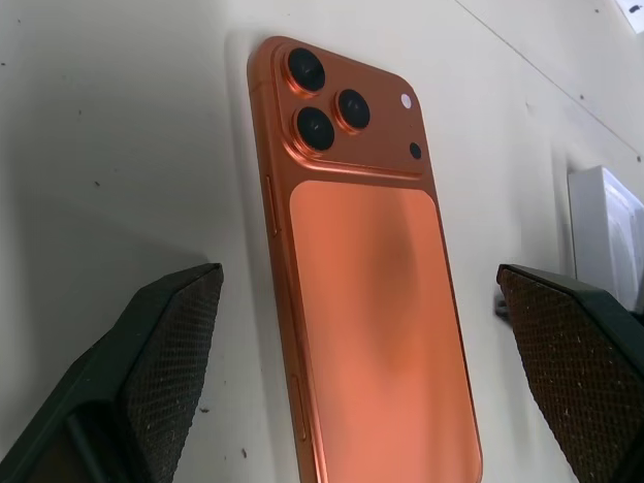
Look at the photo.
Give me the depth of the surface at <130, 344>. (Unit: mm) About 62 mm
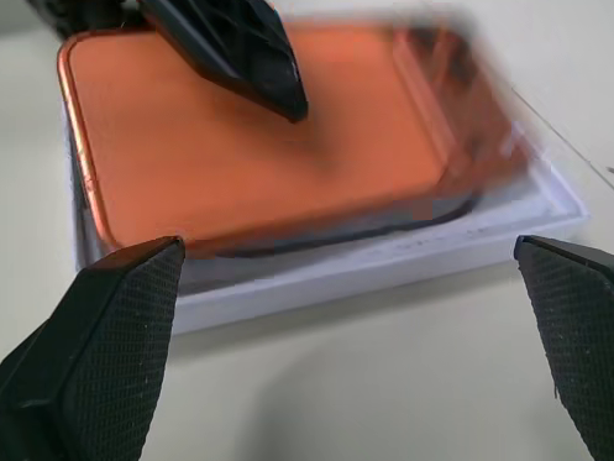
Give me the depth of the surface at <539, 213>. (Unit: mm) About 206 mm
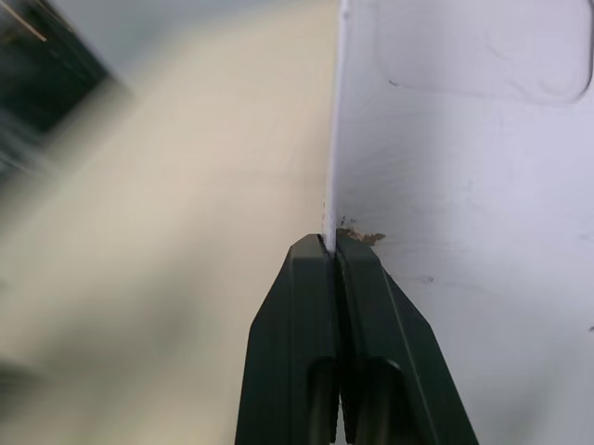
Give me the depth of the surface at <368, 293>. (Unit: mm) About 68 mm
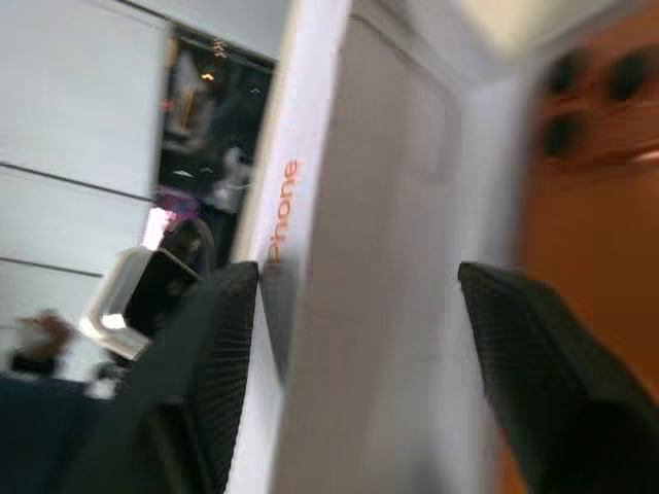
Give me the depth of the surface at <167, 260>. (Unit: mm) About 201 mm
